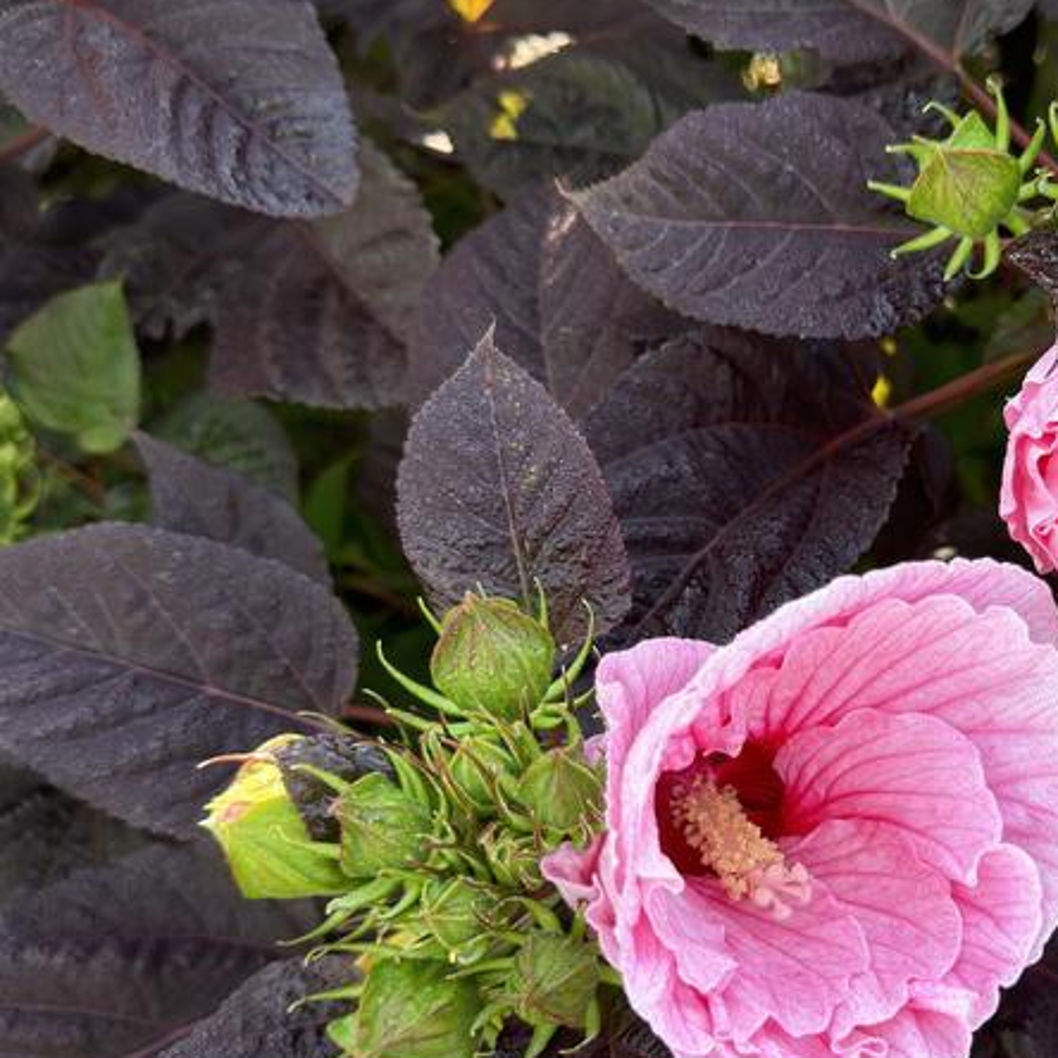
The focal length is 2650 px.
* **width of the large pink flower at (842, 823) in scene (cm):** 15
